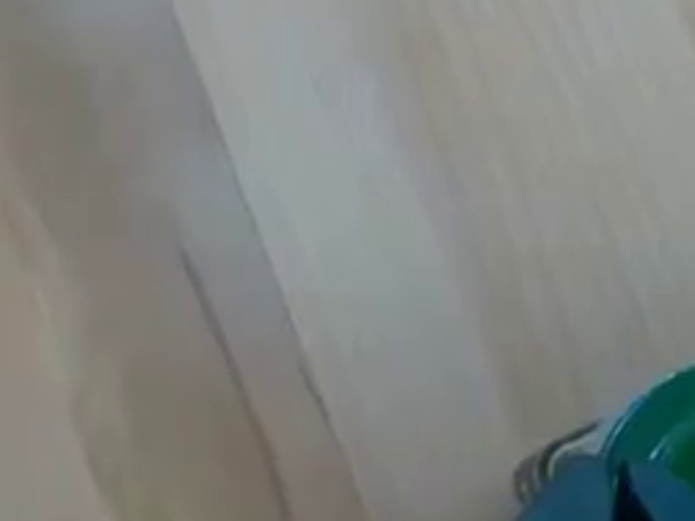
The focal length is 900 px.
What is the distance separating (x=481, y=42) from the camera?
9.34 inches

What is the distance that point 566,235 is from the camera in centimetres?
22.1

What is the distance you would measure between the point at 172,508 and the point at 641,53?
18.1cm

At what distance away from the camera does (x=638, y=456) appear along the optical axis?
108 millimetres

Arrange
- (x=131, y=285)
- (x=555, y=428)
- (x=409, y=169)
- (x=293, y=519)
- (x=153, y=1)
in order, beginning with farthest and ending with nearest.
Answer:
(x=153, y=1)
(x=131, y=285)
(x=293, y=519)
(x=409, y=169)
(x=555, y=428)

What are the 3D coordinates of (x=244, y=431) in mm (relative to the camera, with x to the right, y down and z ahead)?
(-29, 49, 264)

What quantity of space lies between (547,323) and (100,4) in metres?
0.177

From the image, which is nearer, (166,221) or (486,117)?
(486,117)

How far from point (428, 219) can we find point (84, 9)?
0.464 ft

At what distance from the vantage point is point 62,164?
0.955 feet

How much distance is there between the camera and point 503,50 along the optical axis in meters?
0.236

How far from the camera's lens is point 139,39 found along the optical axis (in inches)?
11.75

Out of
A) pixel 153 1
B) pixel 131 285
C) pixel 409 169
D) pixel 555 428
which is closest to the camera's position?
pixel 555 428

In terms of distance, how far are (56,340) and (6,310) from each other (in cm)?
1.7

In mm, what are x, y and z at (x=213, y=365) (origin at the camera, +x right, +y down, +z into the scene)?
(-37, 31, 270)

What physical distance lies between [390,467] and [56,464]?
0.107m

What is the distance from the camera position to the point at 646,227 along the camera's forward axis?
0.219 meters

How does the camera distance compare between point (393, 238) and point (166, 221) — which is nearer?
point (393, 238)

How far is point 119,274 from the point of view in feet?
0.920

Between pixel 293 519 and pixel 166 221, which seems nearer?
pixel 293 519

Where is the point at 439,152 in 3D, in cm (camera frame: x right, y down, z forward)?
(2.4, -2.7, 23.1)

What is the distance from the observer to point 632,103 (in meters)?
0.228
